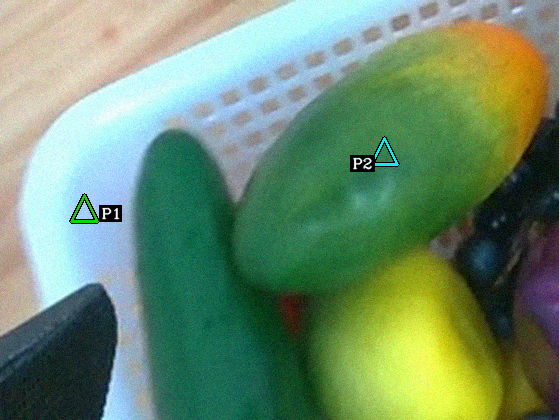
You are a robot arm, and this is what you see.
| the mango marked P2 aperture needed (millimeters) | 53 |
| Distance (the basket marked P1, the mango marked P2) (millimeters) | 105 |
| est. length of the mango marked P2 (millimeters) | 117 |
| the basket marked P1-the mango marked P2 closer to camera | mango |
